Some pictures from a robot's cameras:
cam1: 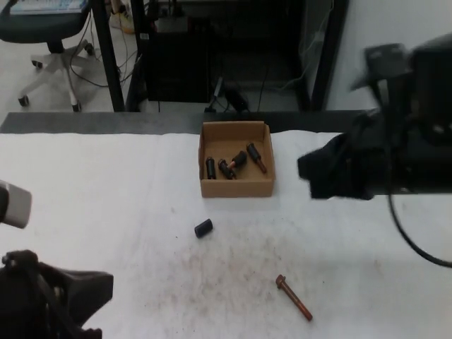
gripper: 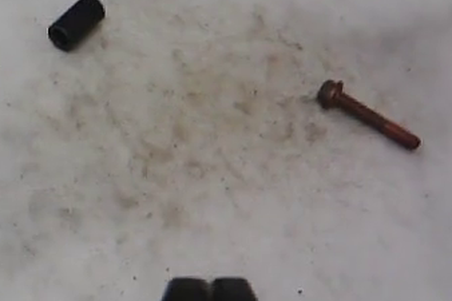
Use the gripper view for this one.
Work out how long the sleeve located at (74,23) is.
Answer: 0.040m.
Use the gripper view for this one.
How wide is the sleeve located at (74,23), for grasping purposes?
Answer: 0.018m.
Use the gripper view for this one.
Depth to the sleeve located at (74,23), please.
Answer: 0.384m.
